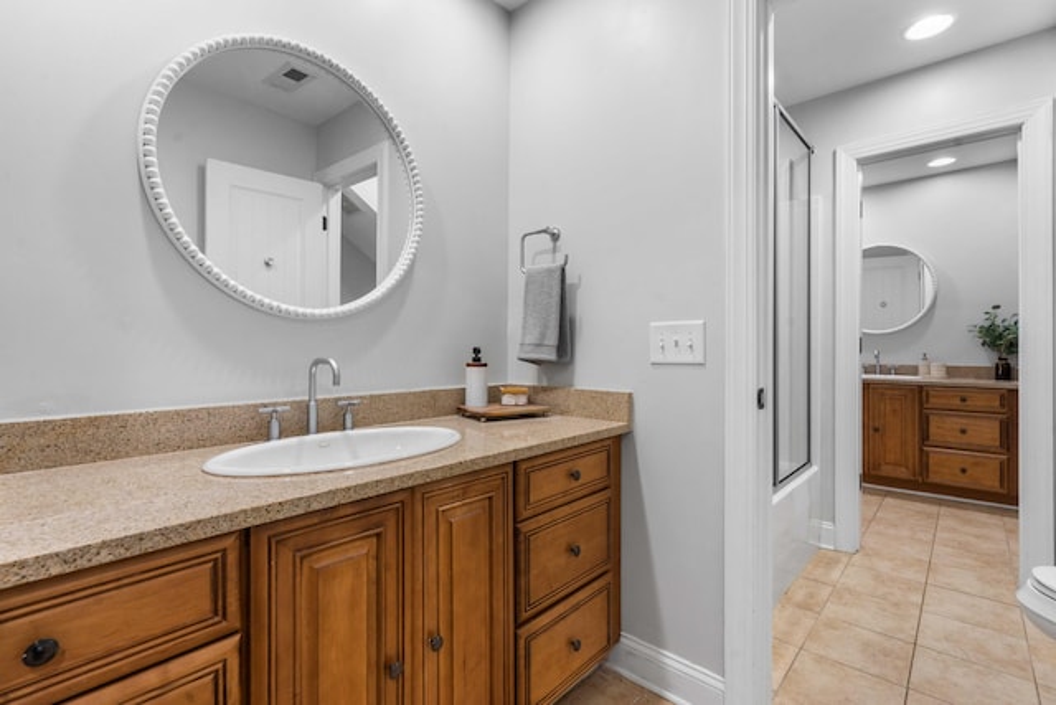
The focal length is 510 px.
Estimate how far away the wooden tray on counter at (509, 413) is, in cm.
172.5
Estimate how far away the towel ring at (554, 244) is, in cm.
187.8
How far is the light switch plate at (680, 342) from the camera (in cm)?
156.2
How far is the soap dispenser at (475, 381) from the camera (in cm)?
180.6
